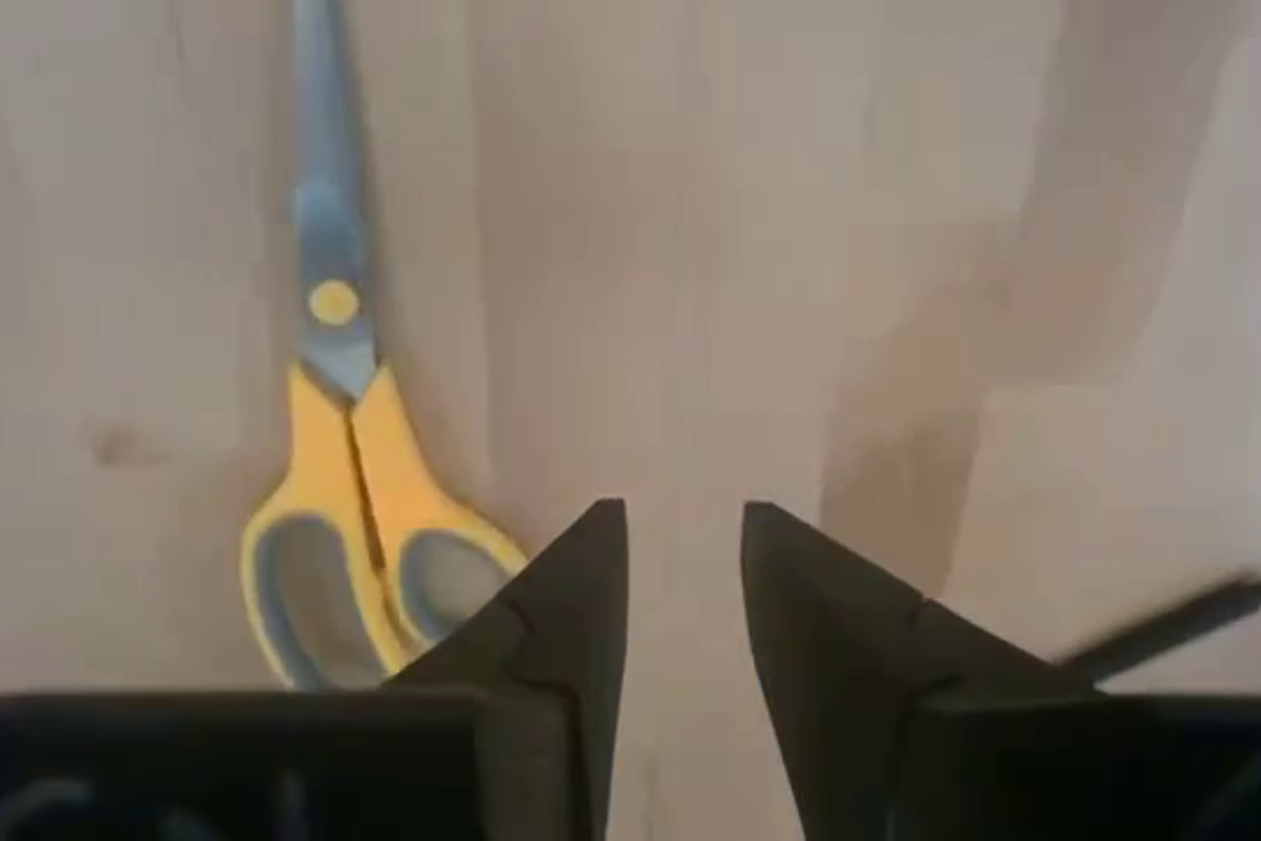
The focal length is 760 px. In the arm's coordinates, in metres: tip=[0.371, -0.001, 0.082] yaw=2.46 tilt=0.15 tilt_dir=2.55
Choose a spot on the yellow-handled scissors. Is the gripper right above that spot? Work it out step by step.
Yellow-handled scissors: pixel (351, 433)
Spot straight below the gripper: (609, 372)
Offset right in the picture ~ -0.065 m
Offset up in the picture ~ -0.012 m
Picture right, in the arm's axes = (cos(yaw), sin(yaw)) = (cos(2.46), sin(2.46)) = (-0.777, 0.630)
Picture up, in the arm's axes = (-sin(yaw), cos(yaw)) = (-0.630, -0.777)
Move = offset right * picture right + offset up * picture up = -0.065 * (-0.777, 0.630) + (-0.012) * (-0.630, -0.777) = (0.058, -0.032) m
Target = tip + move = (0.371, -0.001) + (0.058, -0.032) = (0.429, -0.033) m
Length of the move = sqrt(0.058**2 + (-0.032)**2) = 0.066 m
Lined up (within 0.02 m)? 0.066 >= 0.02, so no
